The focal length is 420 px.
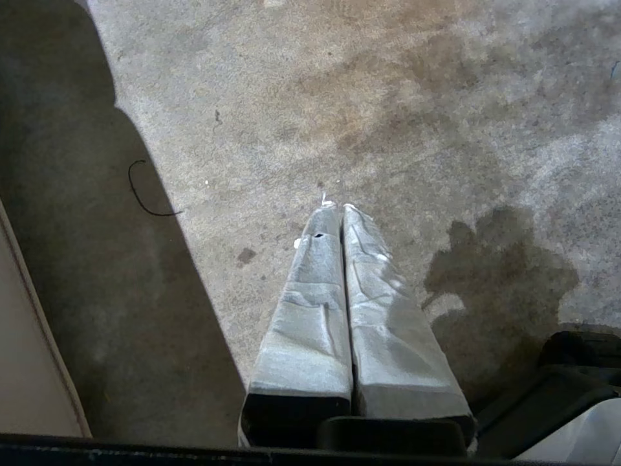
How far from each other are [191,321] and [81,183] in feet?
0.804

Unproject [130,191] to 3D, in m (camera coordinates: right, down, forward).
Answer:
(-0.248, -0.056, 0.570)

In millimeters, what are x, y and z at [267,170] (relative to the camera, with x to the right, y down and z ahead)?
(-59, -84, 567)

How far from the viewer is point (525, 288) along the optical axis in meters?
0.566

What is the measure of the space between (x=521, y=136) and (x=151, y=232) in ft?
1.689

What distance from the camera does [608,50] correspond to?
56.2 cm

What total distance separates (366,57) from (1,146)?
1.704 ft

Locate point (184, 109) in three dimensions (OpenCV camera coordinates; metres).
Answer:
(-0.173, -0.169, 0.569)

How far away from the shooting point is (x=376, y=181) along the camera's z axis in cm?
56.5

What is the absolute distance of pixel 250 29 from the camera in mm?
566

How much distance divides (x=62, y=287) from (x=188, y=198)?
217 mm

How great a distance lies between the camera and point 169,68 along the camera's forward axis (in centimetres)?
56.9

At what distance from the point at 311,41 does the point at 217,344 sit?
430 mm

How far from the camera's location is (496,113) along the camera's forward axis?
56.4cm

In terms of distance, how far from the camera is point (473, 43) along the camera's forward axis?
22.16 inches

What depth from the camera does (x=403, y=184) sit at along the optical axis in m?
0.565

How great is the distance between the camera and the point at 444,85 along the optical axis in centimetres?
56.4

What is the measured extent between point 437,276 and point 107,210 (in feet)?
1.511
